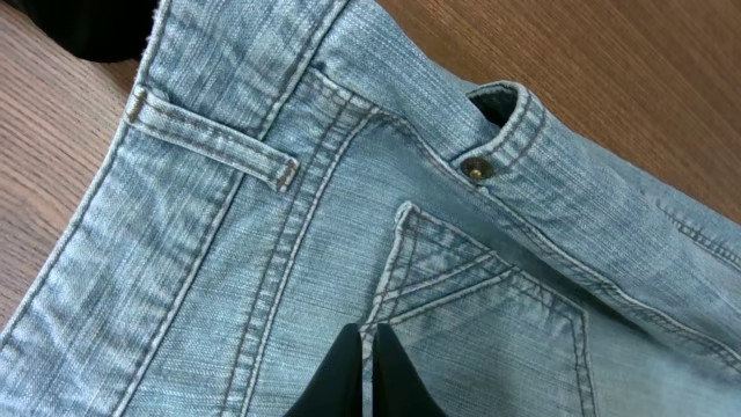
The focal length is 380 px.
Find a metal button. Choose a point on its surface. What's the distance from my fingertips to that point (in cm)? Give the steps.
Where the fingertips would meet: at (367, 342), depth: about 9.5 cm
Metal button: at (477, 167), depth: about 13.4 cm
Ahead = object depth - fingertip depth = 13.4 - 9.5 = 3.9 cm
Right of the fingertips: about 3.9 cm
Down from the fingertips: about -4.9 cm
Distance = sqrt(ahead^2 + right^2 + down^2) = sqrt(3.9^2 + 3.9^2 + (-4.9)^2) = 7.4 cm
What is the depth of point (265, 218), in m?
0.150
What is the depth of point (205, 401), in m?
0.147
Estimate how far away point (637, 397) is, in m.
0.223
